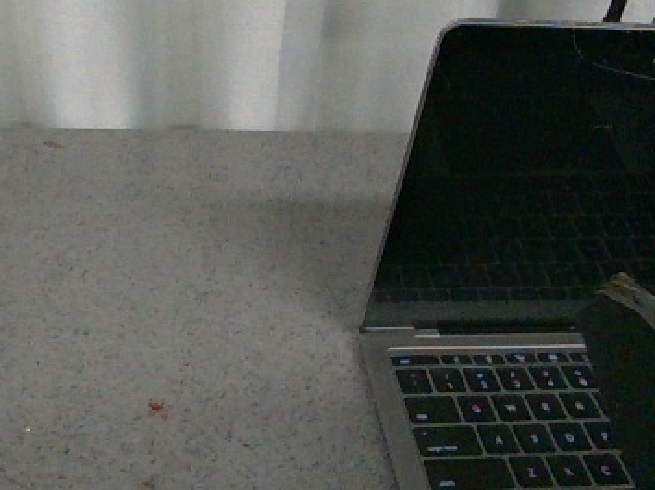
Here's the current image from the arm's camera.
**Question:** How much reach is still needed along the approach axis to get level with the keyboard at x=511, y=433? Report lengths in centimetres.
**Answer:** Roughly 17.3 centimetres.

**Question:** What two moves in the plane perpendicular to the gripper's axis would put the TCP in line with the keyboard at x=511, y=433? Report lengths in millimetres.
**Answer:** Right: 140 millimetres; down: 243 millimetres.

